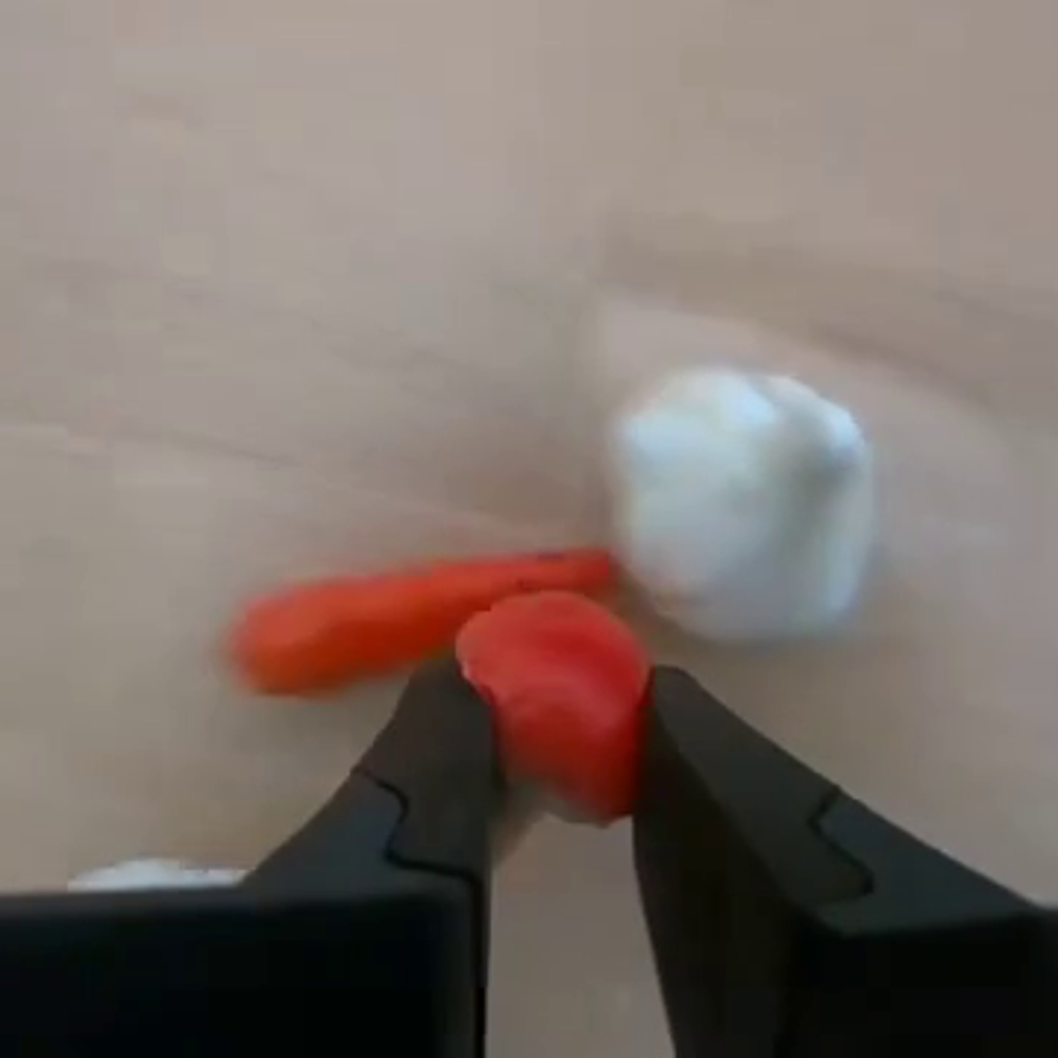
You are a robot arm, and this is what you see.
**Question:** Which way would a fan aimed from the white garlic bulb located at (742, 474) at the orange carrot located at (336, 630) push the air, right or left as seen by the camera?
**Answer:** left

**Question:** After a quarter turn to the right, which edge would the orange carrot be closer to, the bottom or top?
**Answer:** top

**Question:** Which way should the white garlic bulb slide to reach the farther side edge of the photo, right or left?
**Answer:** left

